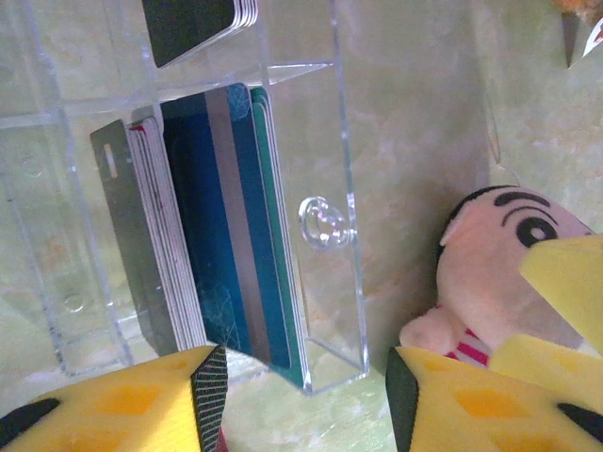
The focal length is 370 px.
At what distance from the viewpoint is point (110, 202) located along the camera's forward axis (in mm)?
164

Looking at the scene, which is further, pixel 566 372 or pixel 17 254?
pixel 17 254

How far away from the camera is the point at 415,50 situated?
232 mm

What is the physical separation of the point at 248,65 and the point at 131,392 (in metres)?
0.163

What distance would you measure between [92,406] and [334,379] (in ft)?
0.682

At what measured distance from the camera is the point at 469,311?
8.35 inches

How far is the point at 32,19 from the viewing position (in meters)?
0.145

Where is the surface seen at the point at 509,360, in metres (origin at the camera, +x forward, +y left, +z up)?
(0.099, -0.056, -0.036)

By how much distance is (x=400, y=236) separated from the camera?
253mm

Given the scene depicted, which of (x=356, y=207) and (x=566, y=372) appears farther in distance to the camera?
(x=356, y=207)

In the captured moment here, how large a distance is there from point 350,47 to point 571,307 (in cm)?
16.9

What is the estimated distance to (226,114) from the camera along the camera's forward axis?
4.26 inches

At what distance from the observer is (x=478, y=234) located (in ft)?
0.696

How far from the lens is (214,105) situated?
4.35 inches

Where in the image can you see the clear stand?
(325, 221)

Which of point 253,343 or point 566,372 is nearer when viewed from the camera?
point 566,372

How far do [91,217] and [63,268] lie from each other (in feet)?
0.084

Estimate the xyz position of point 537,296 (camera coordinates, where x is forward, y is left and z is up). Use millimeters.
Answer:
(196, -126, -38)
